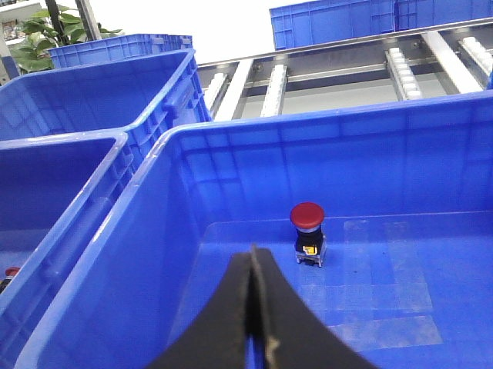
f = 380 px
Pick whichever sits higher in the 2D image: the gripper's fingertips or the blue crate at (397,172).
The blue crate at (397,172) is higher in the 2D image.
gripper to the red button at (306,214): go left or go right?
From the hand's current position, the red button at (306,214) is to the right.
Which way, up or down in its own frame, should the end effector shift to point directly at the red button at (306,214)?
To aim directly at the red button at (306,214), the end effector must shift, in its own frame, down.
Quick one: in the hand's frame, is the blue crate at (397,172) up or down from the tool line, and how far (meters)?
The TCP, moving up or down in the end effector's frame to center on the blue crate at (397,172), needs to go 0.086 meters down.
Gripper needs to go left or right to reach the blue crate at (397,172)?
With respect to the fingers, the blue crate at (397,172) is located on the right.
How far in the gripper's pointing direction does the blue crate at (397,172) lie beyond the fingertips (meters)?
The axial distance from the jaws to the blue crate at (397,172) is 0.333 meters.
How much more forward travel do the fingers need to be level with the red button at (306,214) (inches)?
The approach depth from the fingertips to the red button at (306,214) is about 11.4 inches.
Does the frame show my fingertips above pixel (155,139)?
No.
